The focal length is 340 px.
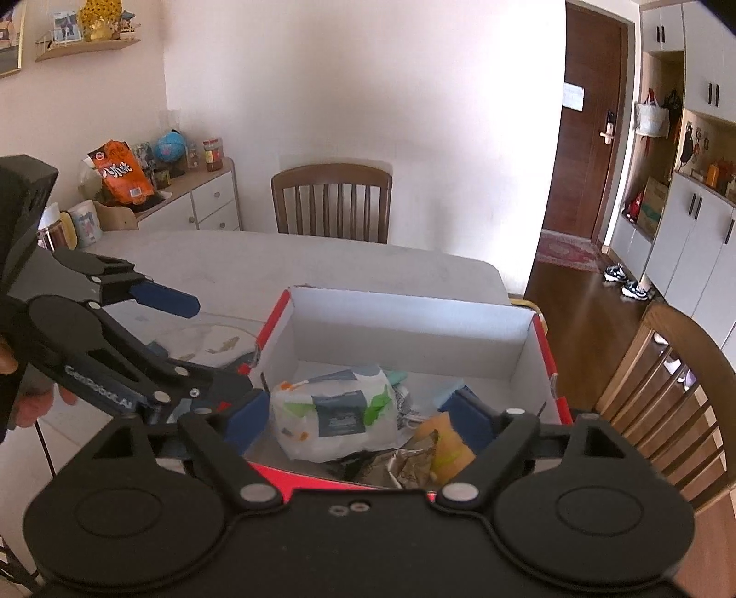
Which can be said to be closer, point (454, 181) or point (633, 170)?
point (454, 181)

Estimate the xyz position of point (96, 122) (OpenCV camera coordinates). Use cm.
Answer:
(-98.0, -71.4, 82.8)

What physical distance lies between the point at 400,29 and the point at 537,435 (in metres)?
1.301

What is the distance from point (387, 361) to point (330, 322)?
85 mm

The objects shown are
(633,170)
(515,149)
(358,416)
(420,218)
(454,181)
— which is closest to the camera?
(358,416)

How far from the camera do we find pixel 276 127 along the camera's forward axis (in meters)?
1.196

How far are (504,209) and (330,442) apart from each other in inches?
47.64

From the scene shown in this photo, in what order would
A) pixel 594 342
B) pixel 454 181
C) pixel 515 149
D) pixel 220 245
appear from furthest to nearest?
pixel 594 342, pixel 454 181, pixel 515 149, pixel 220 245

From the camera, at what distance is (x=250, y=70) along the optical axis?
1.056m

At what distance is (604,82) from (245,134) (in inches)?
109.64

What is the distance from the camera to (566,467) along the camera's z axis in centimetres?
5.8

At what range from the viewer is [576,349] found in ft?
5.100

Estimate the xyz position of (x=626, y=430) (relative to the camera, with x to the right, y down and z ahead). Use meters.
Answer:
(0.621, 0.271, 0.587)

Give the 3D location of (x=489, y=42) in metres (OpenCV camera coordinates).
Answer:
(0.442, -0.934, 0.833)

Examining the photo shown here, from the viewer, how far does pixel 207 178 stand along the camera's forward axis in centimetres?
118.2

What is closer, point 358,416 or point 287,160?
point 358,416

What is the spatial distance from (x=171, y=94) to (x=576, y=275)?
2764 millimetres

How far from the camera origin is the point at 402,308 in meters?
0.364

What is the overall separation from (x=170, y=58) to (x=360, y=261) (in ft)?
4.617

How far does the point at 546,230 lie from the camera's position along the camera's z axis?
269.6 centimetres

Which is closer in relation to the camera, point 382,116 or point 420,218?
point 382,116

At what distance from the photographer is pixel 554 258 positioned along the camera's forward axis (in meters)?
2.312

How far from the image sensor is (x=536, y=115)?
0.950m
